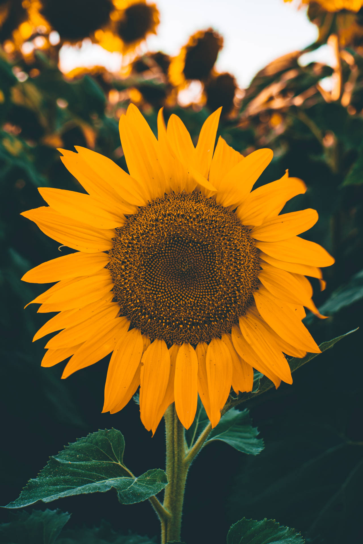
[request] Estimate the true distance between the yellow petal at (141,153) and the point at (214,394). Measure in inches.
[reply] 6.8
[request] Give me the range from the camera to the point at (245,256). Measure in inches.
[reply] 15.6
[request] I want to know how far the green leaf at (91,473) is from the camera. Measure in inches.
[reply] 14.9
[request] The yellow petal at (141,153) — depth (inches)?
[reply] 15.1
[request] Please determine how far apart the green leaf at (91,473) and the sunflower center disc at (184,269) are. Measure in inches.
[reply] 6.1
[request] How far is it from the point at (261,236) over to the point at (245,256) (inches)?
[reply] 0.7
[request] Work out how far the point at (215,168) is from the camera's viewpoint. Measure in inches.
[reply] 15.1
